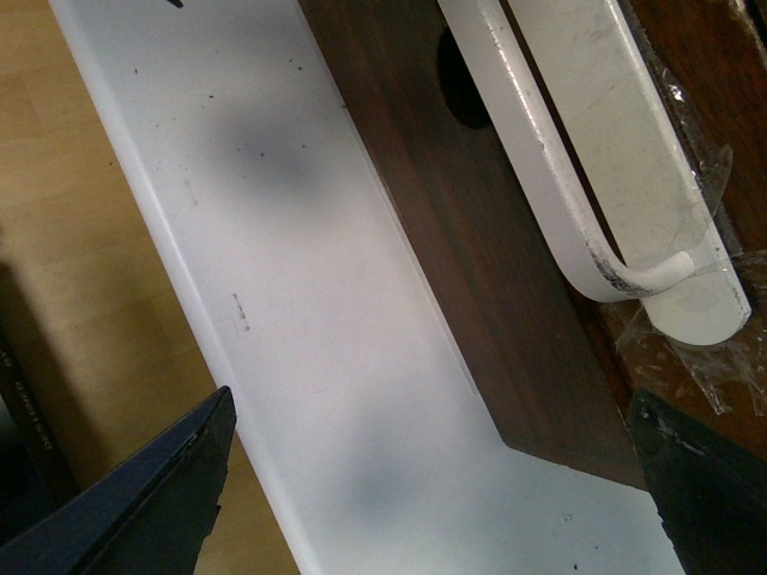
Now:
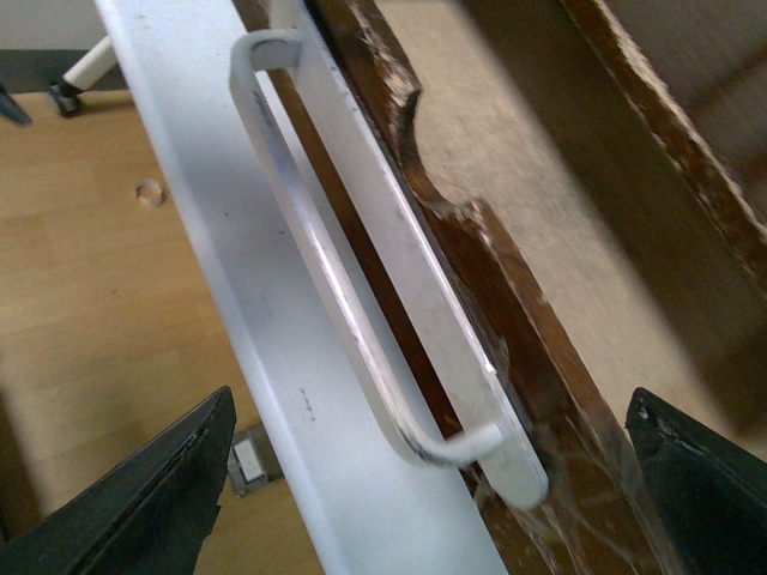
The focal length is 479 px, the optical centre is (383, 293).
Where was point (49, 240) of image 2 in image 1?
[34, 105]
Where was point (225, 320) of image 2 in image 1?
[142, 209]
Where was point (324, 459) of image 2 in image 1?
[260, 372]
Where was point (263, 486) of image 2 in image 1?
hidden
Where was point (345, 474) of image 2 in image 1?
[285, 390]
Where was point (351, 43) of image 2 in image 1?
out of view
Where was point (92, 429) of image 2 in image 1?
[103, 303]
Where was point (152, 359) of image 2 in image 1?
hidden
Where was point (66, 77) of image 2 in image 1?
out of view
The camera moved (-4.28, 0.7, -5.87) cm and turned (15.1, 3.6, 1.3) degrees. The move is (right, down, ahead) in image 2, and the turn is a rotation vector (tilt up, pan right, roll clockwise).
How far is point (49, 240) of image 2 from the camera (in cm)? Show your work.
Same point in image 1: (34, 105)
Lens distortion: small
Corrected for the turn = (34, 105) rotated by (-15.1, -3.6, -1.3) degrees = (7, 242)
Shift in x = 7 - 49 = -42 px
Pixels from centre = 7 - 383 = -376 px
Depth = (focal length * move right - pixels from centre * move ahead) / shift = (479 * (-4.28) - (-376) * (-5.87)) / (-42) = (-2050.12 - 2207.12) / (-42) = -4257.24 / (-42) = 101.4 cm
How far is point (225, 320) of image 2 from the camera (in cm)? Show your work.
Same point in image 1: (142, 209)
Lens distortion: small
Corrected for the turn = (142, 209) rotated by (-15.1, -3.6, -1.3) degrees = (105, 342)
Shift in x = 105 - 225 = -120 px
Pixels from centre = 105 - 383 = -278 px
Depth = (focal length * move right - pixels from centre * move ahead) / shift = (479 * (-4.28) - (-278) * (-5.87)) / (-120) = (-2050.12 - 1631.86) / (-120) = -3681.98 / (-120) = 30.7 cm
